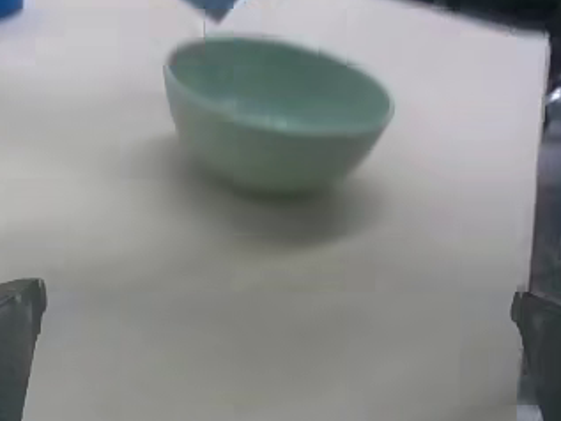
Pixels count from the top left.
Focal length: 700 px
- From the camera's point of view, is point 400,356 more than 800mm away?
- Nope
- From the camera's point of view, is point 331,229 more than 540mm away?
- Nope
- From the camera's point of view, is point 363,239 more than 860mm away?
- Nope
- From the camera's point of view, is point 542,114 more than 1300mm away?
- Nope
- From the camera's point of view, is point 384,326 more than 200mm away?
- Yep
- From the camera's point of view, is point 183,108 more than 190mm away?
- Yep
